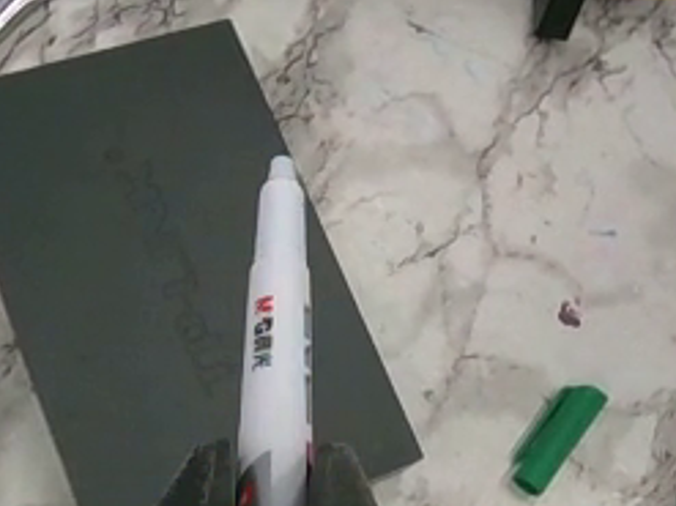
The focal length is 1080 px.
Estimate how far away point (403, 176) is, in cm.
37.9
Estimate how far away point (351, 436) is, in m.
0.32
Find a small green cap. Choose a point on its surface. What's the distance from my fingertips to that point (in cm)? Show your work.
Where the fingertips would meet: at (277, 472), depth ≈ 14.9 cm
Small green cap: at (576, 406), depth ≈ 35.5 cm
Forward = object depth - fingertip depth = 35.5 - 14.9 = 20.6 cm
Right of the fingertips ≈ 8.9 cm
Down from the fingertips ≈ 0.4 cm
Straight-line distance = sqrt(forward^2 + right^2 + down^2) = sqrt(20.6^2 + 8.9^2 + 0.4^2) = 22.4 cm
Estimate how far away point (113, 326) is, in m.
0.32
